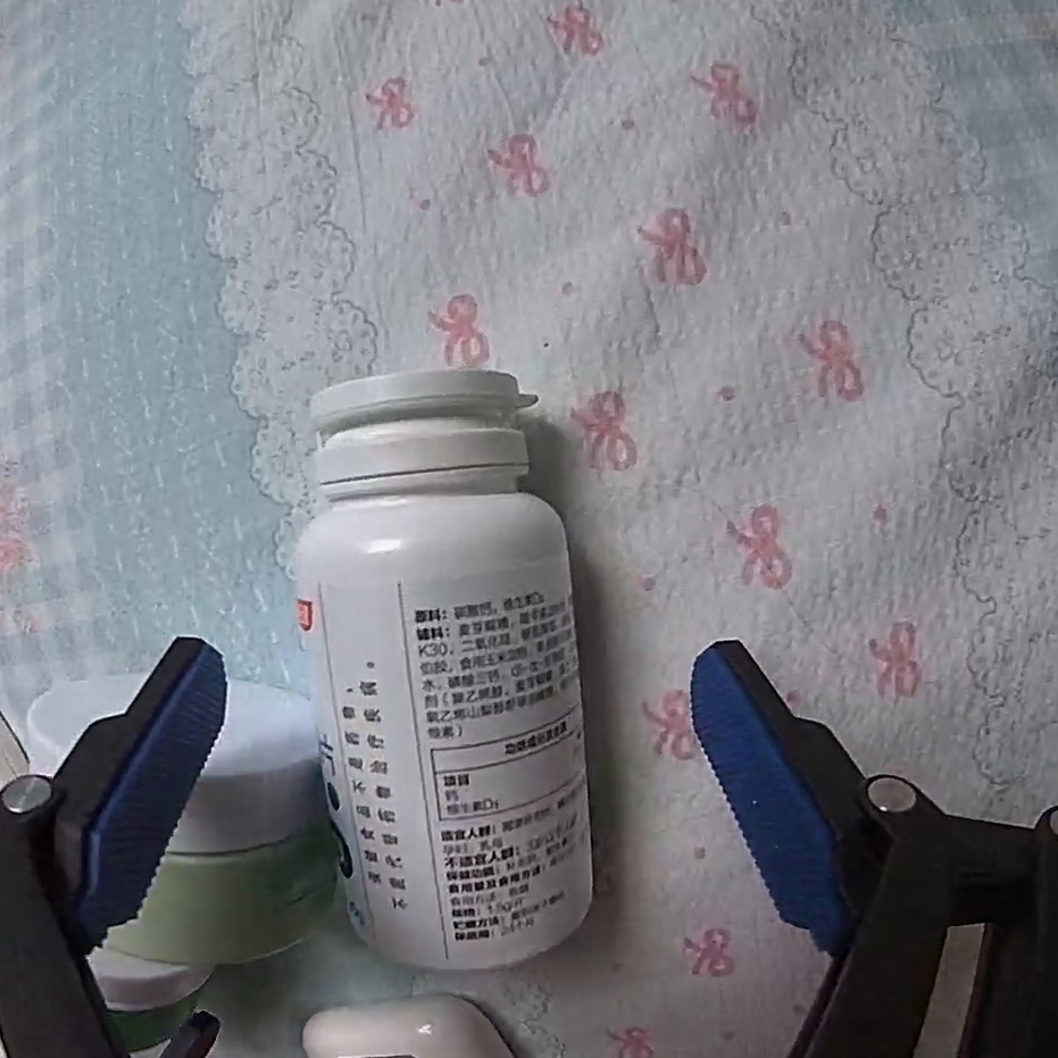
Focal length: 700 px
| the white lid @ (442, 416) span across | 0.6 in |
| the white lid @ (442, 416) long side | 1.3 in |
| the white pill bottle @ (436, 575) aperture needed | 1.8 in |
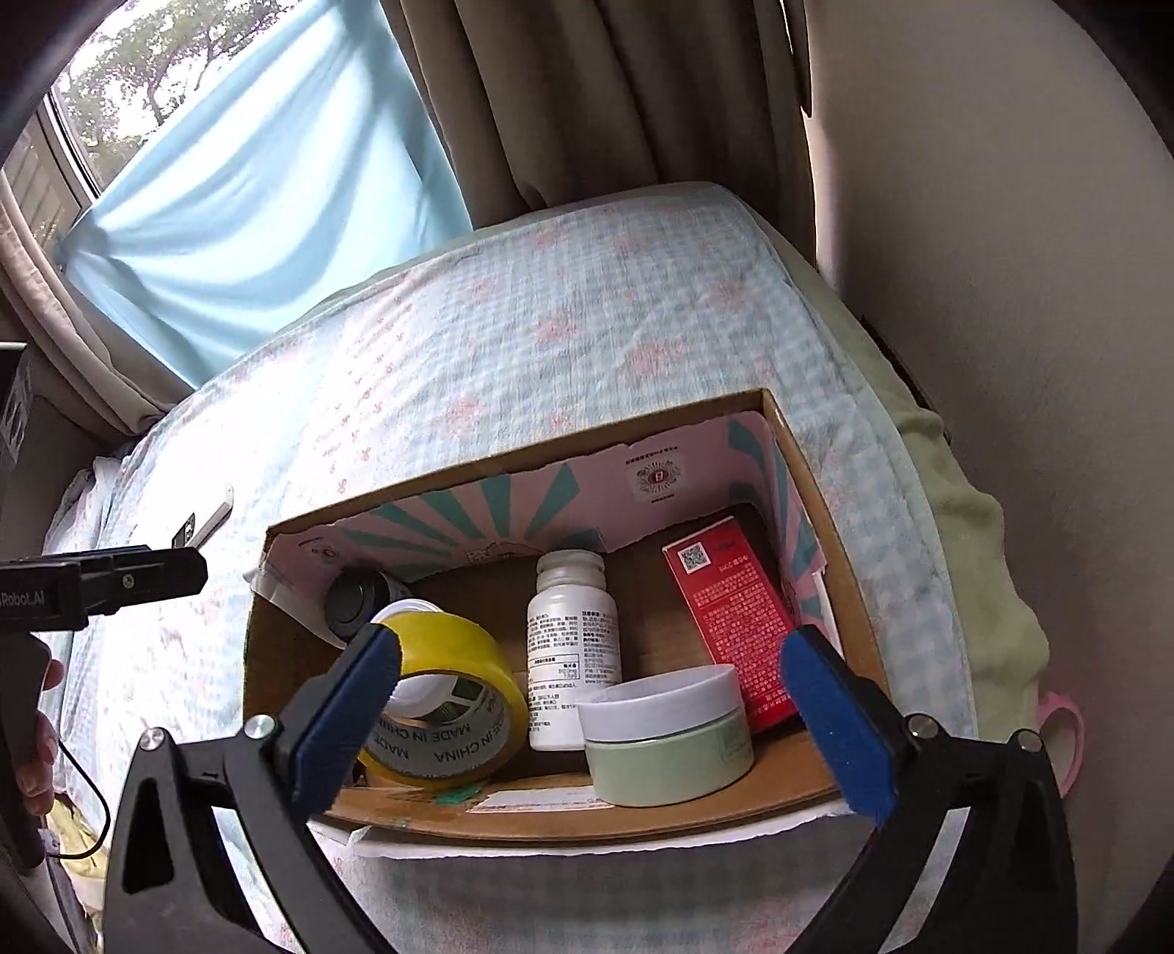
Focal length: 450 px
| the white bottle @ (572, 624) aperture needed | 1.8 in |
